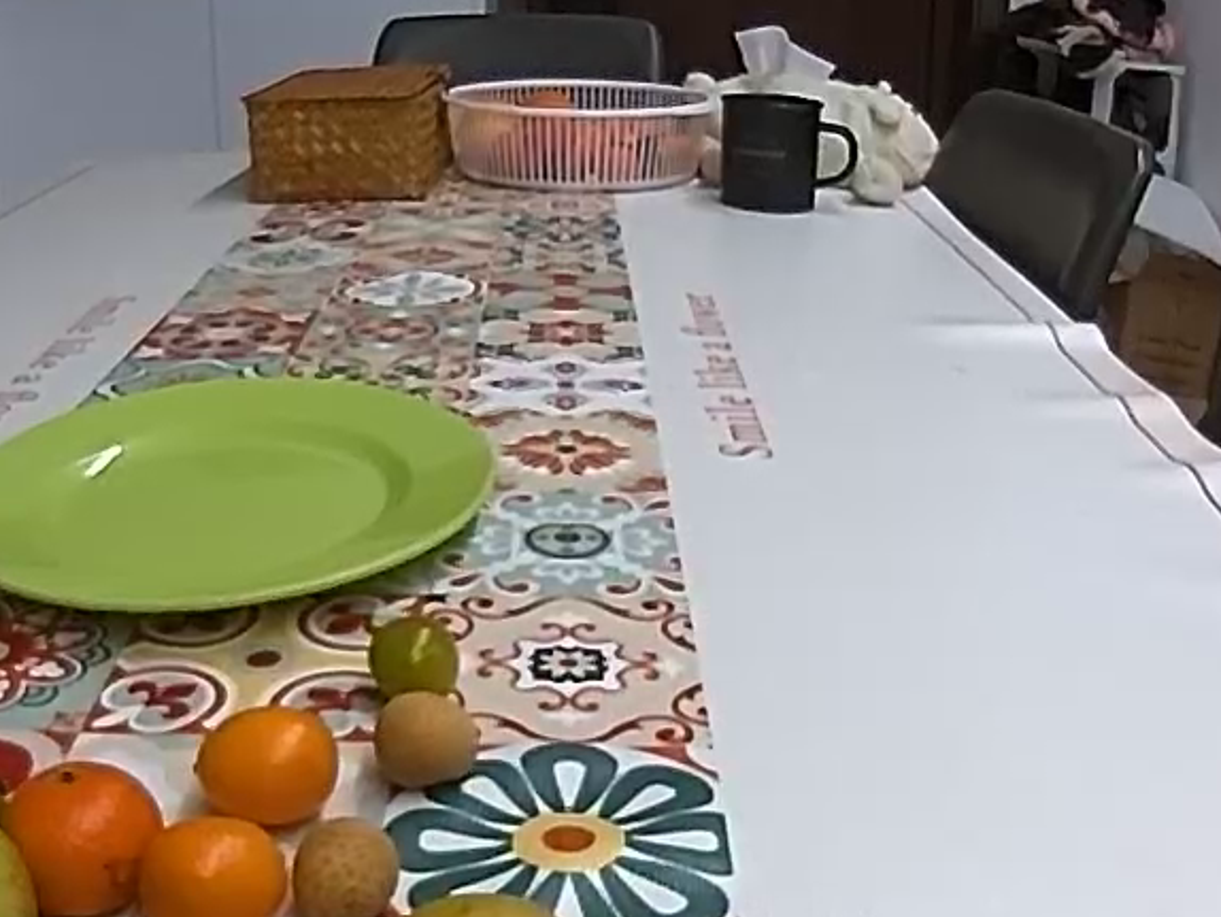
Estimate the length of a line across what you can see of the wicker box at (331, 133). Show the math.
Actual size ≈ 17.1 cm
Edges: (249, 137), (444, 129)
Size in pixels = √((444 - 249)² + (137 - 129)²) = 195 px
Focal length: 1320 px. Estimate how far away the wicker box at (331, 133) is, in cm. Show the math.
Distance = focal length · actual size / size in pixels = 1320 · 17.1 / 195 = 115.8 cm
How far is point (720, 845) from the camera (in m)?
0.34
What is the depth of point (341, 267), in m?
0.90
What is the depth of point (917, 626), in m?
0.44
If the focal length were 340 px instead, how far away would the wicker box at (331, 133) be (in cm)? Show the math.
Distance = focal length · actual size / size in pixels = 340 · 17.1 / 195 = 29.8 cm
